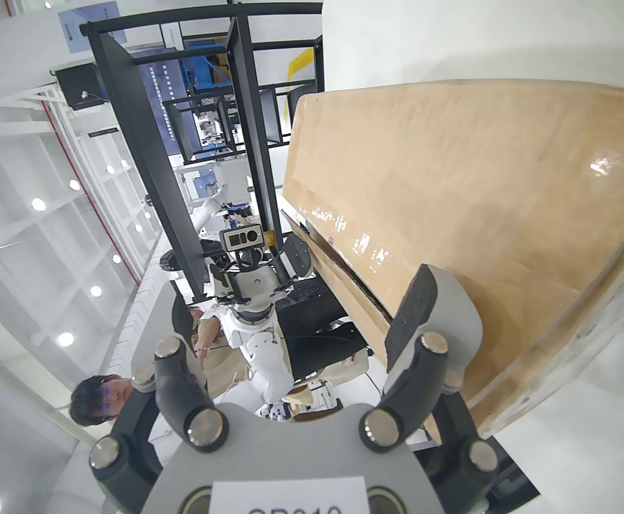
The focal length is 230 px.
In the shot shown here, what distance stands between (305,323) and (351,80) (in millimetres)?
841

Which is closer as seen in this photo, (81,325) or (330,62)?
(330,62)

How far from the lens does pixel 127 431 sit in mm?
61

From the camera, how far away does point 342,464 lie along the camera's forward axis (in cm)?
4.9

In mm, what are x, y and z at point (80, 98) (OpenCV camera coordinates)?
(-2843, -1881, 2661)

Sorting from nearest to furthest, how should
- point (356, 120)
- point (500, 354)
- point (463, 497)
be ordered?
point (463, 497) < point (500, 354) < point (356, 120)

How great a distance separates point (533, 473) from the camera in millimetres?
261

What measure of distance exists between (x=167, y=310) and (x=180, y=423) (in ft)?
0.15

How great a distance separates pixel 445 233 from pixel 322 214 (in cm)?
13.1

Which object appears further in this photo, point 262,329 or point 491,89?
point 262,329

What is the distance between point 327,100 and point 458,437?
0.23 meters

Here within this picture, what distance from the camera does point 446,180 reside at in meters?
0.10

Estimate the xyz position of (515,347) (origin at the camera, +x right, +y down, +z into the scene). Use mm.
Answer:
(69, 33, 75)

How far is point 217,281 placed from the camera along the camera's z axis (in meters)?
0.28

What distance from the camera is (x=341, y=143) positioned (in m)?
0.18

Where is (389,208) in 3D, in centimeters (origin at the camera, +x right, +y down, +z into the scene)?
(4.4, -2.3, 13.1)

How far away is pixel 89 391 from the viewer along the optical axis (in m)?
0.93

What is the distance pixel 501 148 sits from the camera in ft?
0.26

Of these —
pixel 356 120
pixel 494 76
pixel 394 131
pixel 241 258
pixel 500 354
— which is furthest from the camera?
pixel 241 258

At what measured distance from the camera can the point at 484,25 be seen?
0.677 feet

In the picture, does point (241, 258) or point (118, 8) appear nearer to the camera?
point (241, 258)

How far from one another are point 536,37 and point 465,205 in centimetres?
22.4

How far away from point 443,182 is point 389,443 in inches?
3.73
